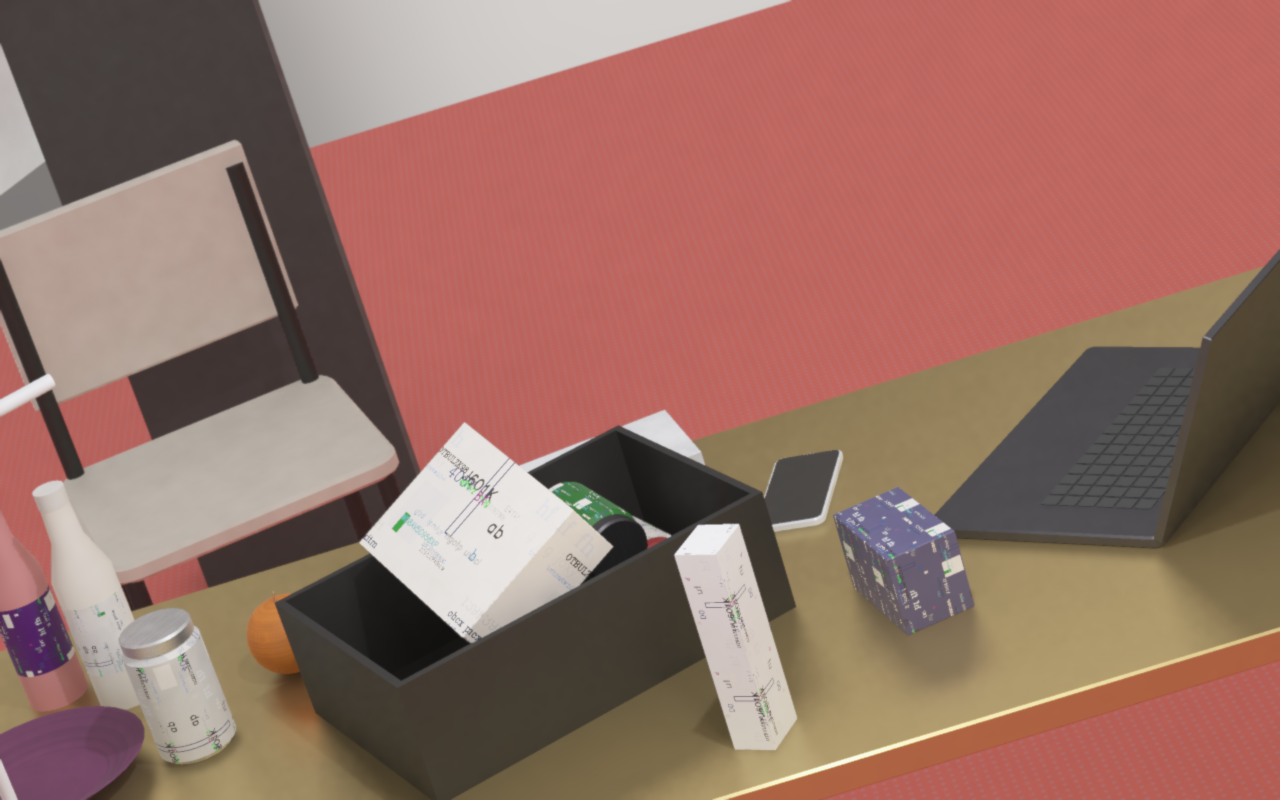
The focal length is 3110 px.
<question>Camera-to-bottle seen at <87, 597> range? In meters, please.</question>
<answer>2.95 m</answer>
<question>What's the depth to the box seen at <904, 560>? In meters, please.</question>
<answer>2.68 m</answer>
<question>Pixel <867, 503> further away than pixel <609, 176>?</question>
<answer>No</answer>
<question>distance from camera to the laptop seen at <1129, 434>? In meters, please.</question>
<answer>2.90 m</answer>
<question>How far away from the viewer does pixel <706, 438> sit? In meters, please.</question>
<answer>3.19 m</answer>
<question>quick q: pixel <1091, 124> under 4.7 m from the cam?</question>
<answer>No</answer>
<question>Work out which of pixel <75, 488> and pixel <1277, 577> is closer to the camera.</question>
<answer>Pixel <1277, 577></answer>
